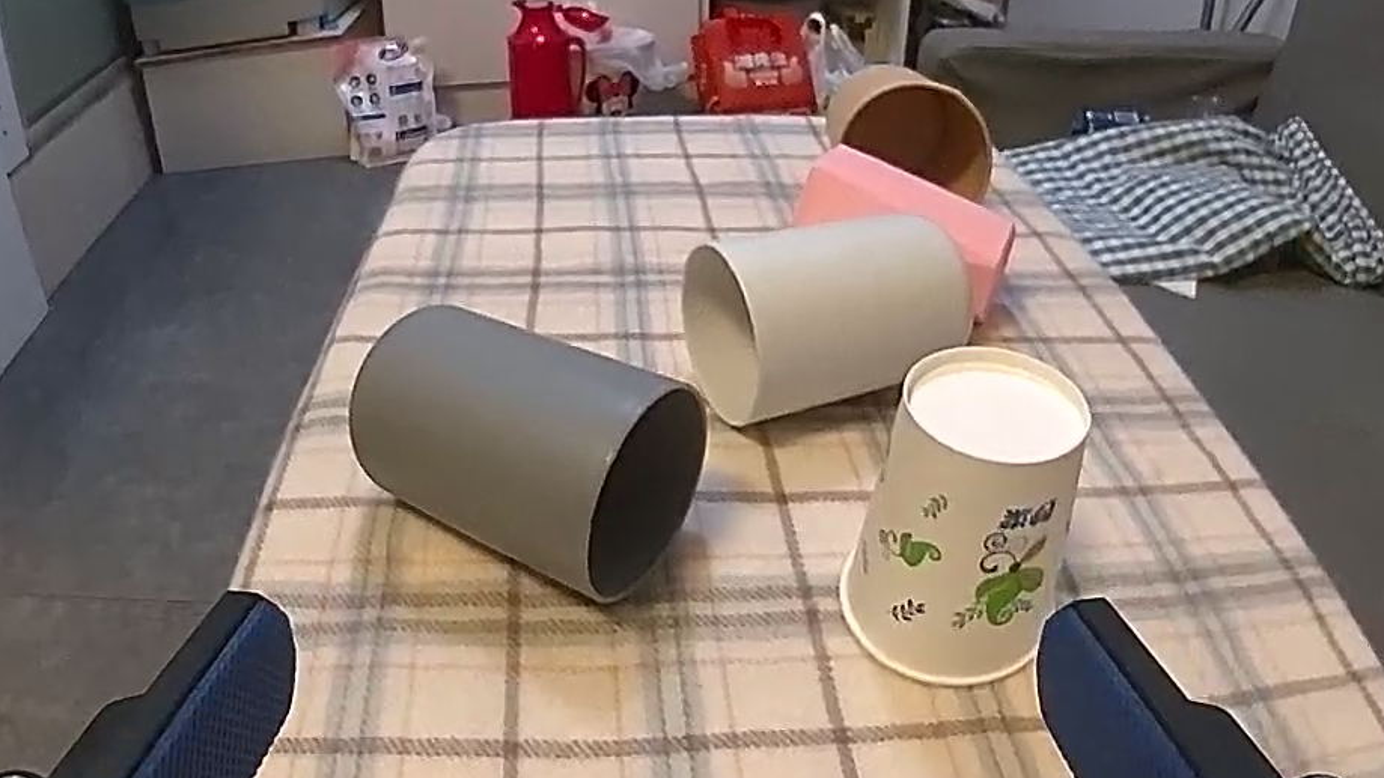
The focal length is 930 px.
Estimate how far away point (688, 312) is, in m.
0.384
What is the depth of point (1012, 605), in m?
0.246
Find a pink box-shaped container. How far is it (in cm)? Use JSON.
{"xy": [851, 185], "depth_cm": 41.5}
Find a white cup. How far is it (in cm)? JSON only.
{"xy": [952, 572], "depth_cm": 24.2}
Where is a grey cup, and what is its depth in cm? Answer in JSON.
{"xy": [542, 450], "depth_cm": 26.1}
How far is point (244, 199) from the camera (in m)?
1.784
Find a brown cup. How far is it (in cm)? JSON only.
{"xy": [893, 116], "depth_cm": 51.0}
